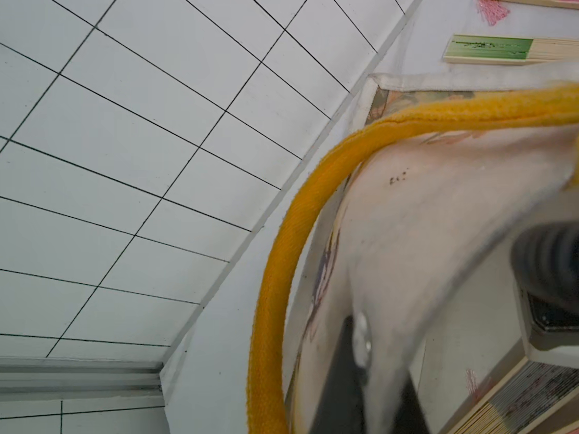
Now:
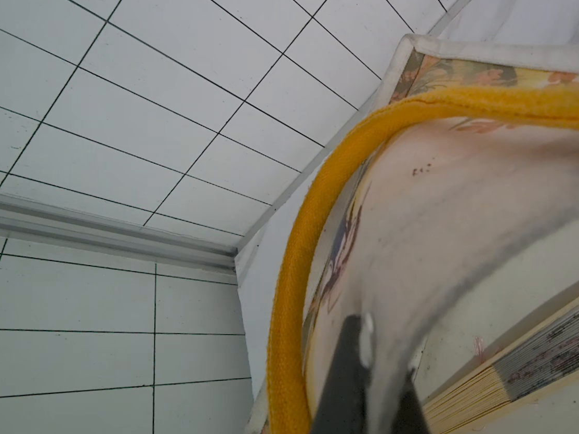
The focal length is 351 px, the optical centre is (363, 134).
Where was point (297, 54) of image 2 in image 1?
[215, 145]
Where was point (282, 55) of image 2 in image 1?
[200, 147]
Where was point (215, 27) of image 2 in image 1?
[129, 130]
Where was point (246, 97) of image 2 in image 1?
[165, 192]
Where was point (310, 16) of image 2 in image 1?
[224, 109]
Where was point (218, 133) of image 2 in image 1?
[136, 234]
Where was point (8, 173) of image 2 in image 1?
out of view
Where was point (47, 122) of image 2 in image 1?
out of view
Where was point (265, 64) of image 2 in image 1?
[183, 158]
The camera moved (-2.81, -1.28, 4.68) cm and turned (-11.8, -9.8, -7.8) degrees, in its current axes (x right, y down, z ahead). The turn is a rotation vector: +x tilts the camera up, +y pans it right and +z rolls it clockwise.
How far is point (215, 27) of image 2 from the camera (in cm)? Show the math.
Same point in image 1: (129, 130)
Lens distortion: small, but non-square pixels can throw off triangulation
Depth ≈ 39.1 cm
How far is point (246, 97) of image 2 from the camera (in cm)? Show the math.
Same point in image 1: (165, 192)
Lens distortion: small
With the camera's turn undone = (165, 192) rotated by (11.8, 9.8, 7.8) degrees = (238, 96)
Shift in x = 238 − 246 = -8 px, too small to triangulate
Depth ≈ 45.5 cm
